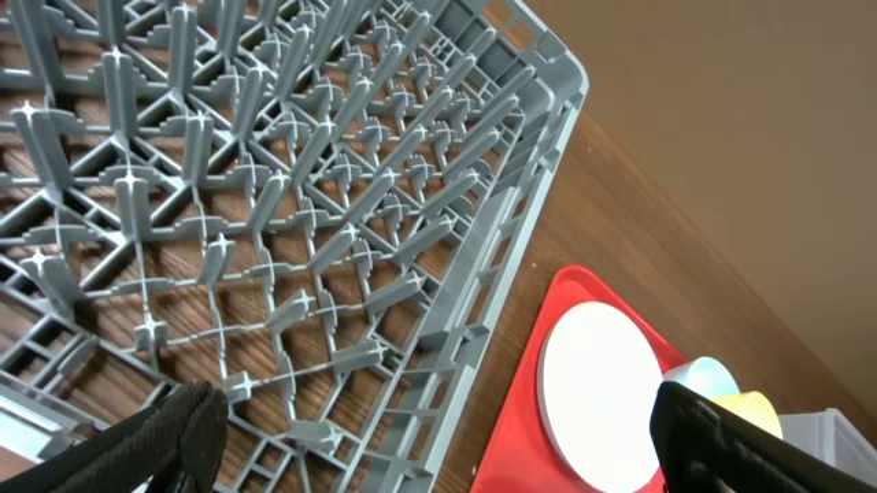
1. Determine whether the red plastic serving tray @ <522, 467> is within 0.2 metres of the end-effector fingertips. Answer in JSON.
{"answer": false}
